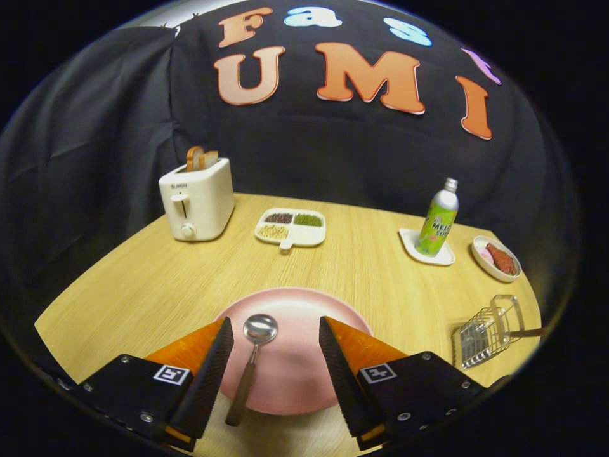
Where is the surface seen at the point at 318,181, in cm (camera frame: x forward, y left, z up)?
(75.5, -5.4, 20.1)

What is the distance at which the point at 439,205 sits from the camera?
37.1 cm

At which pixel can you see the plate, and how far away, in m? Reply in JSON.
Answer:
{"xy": [303, 304], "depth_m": 0.287}

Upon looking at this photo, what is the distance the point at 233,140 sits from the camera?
0.736 metres

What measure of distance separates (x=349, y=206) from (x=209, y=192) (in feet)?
1.558

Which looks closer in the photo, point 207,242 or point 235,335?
point 235,335

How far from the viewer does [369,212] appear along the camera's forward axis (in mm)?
666

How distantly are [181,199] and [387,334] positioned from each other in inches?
17.82

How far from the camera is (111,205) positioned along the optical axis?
62.5cm

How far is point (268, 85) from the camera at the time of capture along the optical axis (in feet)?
1.853

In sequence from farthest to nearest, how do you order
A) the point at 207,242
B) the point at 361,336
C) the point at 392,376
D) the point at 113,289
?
the point at 207,242 → the point at 113,289 → the point at 361,336 → the point at 392,376

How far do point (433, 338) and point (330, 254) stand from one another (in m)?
0.287

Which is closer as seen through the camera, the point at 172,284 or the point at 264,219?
the point at 172,284

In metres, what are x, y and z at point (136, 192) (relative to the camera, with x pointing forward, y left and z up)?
(0.704, 0.753, 0.205)

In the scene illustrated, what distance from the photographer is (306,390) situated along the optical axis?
0.546 feet

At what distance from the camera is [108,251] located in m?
0.671

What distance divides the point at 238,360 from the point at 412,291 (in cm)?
31.8

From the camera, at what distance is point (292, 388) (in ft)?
0.552
